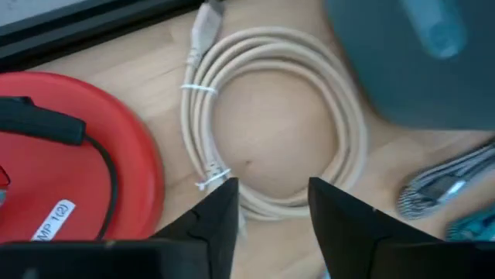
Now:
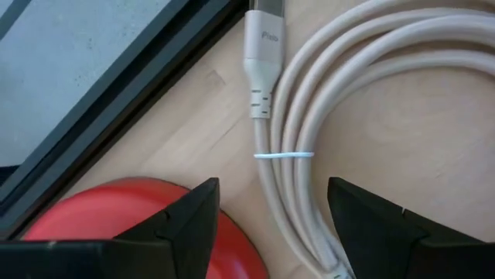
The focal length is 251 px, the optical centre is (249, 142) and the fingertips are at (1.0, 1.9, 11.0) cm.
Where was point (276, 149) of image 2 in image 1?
[196, 85]
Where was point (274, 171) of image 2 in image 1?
[191, 99]
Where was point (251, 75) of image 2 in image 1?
[194, 38]
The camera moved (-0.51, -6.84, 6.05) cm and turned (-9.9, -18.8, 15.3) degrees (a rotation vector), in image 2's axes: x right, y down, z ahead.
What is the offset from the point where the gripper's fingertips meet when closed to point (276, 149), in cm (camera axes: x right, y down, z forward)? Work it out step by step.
In image 1: (196, 85)
Lens distortion: small
Corrected for the turn = (196, 85) rotated by (9.9, 18.8, -15.3) degrees = (258, 45)
Parallax in y = 45 - 149 = -104 px
Pixels from centre = 45 - 142 = -97 px
Depth = (focal length * move down - pixels from centre * move ahead) / parallax = (251 * (-6.84) - (-97) * 6.05) / (-104) = (-1716.84 - (-586.85)) / (-104) = -1129.99 / (-104) = 10.9 cm
Right of the camera = (x - centre x) * depth / focal length = (276 - 249) * 10.9 / 251 = 1.2 cm
Down from the camera = (y - centre y) * depth / focal length = (149 - 142) * 10.9 / 251 = 0.3 cm
From the fingertips = (right, down, depth) - fingertips = (1.2, 0.3, 10.9) - (1.0, 1.9, 11.0) = (0.2, -1.6, -0.1) cm
Between the fingers? maybe
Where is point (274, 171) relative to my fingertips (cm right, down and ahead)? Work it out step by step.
In image 1: (191, 99)
Lens distortion: small
Corrected for the turn = (191, 99) rotated by (9.9, 18.8, -15.3) degrees = (258, 61)
Parallax in y = 61 - 171 = -110 px
Pixels from centre = 61 - 142 = -81 px
Depth = (focal length * move down - pixels from centre * move ahead) / parallax = (251 * (-6.84) - (-81) * 6.05) / (-110) = (-1716.84 - (-490.05)) / (-110) = -1226.79 / (-110) = 11.2 cm
Right of the camera = (x - centre x) * depth / focal length = (274 - 249) * 11.2 / 251 = 1.1 cm
Down from the camera = (y - centre y) * depth / focal length = (171 - 142) * 11.2 / 251 = 1.3 cm
From the fingertips = (right, down, depth) - fingertips = (1.1, 1.3, 11.2) - (1.0, 1.9, 11.0) = (0.1, -0.6, 0.2) cm
Between the fingers? yes
